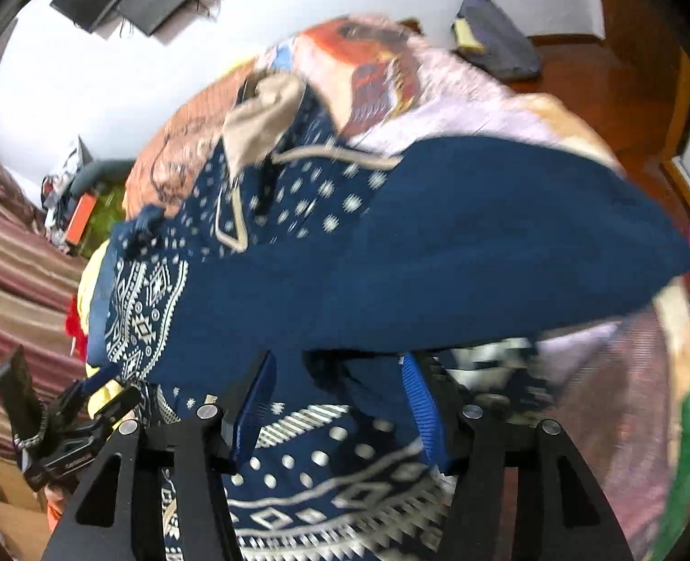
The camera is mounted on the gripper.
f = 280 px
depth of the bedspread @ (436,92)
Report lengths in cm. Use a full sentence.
From the look of it, the bedspread @ (436,92) is 27 cm from the camera.
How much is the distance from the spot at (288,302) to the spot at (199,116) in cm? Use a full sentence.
A straight line from the spot at (288,302) to the spot at (199,116) would be 60 cm long.
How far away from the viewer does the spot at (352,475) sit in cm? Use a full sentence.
The camera sees the spot at (352,475) at a depth of 12 cm.
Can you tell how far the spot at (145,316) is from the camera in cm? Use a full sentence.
The distance from the camera to the spot at (145,316) comes out to 27 cm.
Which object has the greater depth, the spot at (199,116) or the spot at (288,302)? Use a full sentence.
Of the spot at (199,116) and the spot at (288,302), the more remote from the camera is the spot at (199,116).
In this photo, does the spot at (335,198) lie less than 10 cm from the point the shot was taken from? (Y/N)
N
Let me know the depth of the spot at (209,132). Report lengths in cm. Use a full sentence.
The distance from the camera to the spot at (209,132) is 51 cm.
